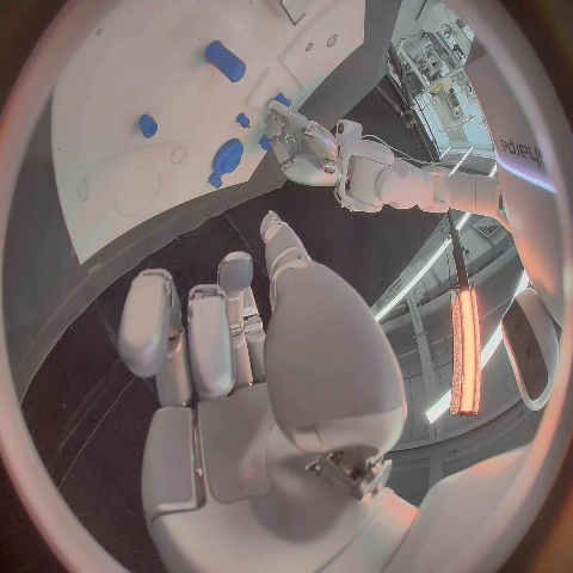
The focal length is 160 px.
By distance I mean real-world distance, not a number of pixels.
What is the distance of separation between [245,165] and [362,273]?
1075 mm

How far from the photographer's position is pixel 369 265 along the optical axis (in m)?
1.11

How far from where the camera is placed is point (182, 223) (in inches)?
11.60

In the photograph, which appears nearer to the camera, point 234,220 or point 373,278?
point 234,220

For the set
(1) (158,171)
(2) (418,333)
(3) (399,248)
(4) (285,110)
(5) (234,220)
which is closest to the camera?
(1) (158,171)

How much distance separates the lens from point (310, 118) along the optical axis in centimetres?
34.9

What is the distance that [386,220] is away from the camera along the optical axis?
101.4 cm

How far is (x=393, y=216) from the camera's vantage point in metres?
1.01

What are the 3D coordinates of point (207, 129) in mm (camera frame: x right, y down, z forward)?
(-96, -162, 156)

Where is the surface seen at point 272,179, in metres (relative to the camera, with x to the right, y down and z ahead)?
(-0.033, -0.328, 0.566)

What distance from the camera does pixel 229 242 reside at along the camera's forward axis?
761mm

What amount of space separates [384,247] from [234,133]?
4.071ft

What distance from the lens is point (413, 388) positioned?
1937 mm

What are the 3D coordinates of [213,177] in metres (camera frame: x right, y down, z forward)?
(-0.121, -0.156, 0.246)

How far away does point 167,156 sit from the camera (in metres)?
0.14

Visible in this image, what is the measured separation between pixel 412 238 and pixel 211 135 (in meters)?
1.52

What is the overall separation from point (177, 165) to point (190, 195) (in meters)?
0.08

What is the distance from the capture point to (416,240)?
42.87 inches

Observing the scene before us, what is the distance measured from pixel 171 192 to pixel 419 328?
9.659 ft

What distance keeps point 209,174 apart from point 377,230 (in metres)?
1.17

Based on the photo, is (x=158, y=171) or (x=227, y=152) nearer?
(x=158, y=171)

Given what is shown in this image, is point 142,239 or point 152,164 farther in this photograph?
point 142,239

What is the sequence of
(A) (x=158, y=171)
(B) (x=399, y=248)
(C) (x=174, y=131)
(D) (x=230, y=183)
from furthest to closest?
(B) (x=399, y=248) → (D) (x=230, y=183) → (A) (x=158, y=171) → (C) (x=174, y=131)
